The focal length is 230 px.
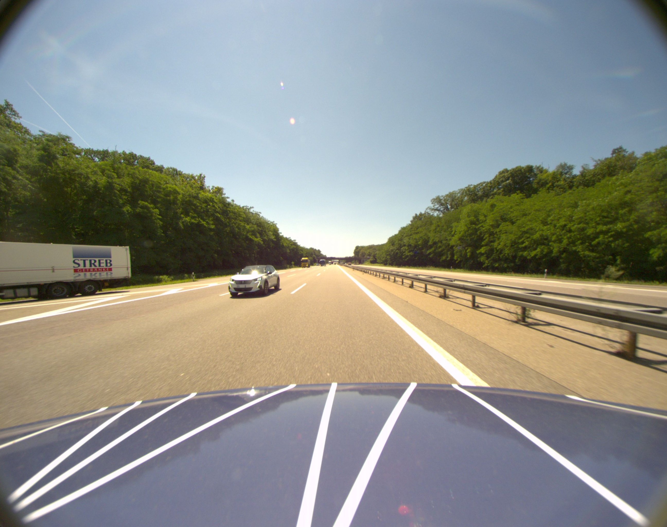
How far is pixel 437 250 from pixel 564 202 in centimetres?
2983

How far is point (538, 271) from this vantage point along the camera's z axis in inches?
1449

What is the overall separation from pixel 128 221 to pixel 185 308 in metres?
25.7

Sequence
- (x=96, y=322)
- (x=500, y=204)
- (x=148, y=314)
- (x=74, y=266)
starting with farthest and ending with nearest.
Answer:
(x=500, y=204) > (x=74, y=266) > (x=148, y=314) > (x=96, y=322)

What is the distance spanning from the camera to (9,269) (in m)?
12.5

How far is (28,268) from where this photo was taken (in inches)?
515

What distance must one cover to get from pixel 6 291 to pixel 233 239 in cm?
3560

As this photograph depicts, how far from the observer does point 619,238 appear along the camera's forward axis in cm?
2517

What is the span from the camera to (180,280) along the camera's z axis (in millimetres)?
27753

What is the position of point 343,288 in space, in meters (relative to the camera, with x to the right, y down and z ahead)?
(0.54, 1.40, 14.46)

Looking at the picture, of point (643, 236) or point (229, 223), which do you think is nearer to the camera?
point (643, 236)

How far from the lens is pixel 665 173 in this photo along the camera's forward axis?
2251cm

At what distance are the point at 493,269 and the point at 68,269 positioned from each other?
56.5 meters

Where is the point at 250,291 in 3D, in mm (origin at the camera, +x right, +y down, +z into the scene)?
(-4031, 1237, 11206)

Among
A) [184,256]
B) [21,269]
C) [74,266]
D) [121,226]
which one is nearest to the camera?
[21,269]

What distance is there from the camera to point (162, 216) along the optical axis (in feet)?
110

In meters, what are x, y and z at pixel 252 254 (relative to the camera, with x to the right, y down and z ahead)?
(-19.58, -2.80, 55.79)

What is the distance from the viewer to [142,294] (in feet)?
49.4

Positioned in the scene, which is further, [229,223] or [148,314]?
[229,223]

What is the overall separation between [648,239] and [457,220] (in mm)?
30774

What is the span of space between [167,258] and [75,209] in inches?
384

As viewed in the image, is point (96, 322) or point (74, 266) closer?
point (96, 322)

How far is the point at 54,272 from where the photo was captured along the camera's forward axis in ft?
45.9
